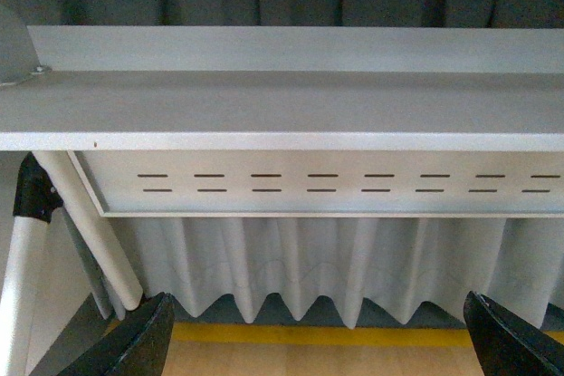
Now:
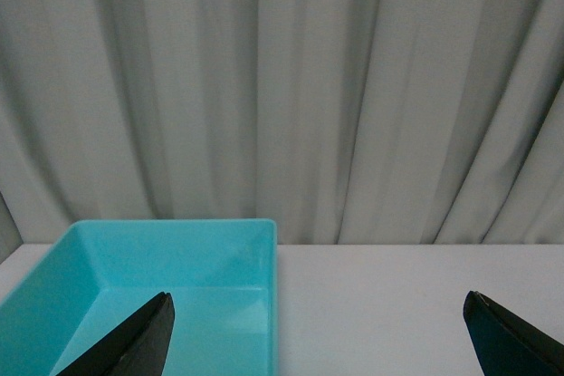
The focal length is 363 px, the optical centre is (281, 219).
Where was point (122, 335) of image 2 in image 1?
on the gripper
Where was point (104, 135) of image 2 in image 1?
hidden
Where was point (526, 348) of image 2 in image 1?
on the gripper
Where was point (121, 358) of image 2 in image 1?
on the gripper
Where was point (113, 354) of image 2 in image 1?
on the gripper
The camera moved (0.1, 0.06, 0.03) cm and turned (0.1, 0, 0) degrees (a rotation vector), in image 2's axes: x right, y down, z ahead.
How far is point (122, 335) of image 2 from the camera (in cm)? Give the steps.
Same point in image 1: it moves with the camera, so can't triangulate
Estimated depth: about 7.8 cm
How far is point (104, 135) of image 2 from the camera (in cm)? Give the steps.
Same point in image 1: hidden, so can't triangulate
Estimated depth: about 44.2 cm
